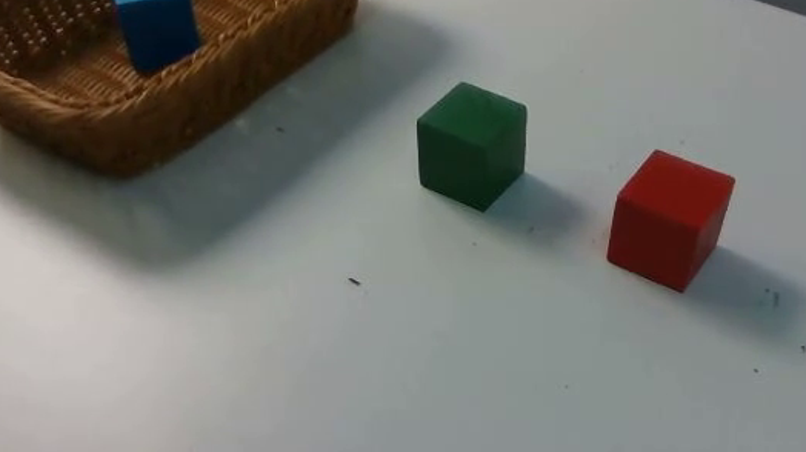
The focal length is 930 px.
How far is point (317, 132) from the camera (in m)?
0.643
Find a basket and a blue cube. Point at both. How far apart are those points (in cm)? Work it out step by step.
Basket: pixel (271, 36), depth ≈ 62.6 cm
Blue cube: pixel (153, 11), depth ≈ 64.4 cm
Offset in the image plane ≈ 8.6 cm
Depth offset = 64.4 - 62.6 = 1.8 cm
Distance = √(offset in the image plane² + depth offset²) = √(8.6² + 1.8²) = 8.8 cm
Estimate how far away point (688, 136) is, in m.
0.633
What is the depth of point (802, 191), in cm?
59.3
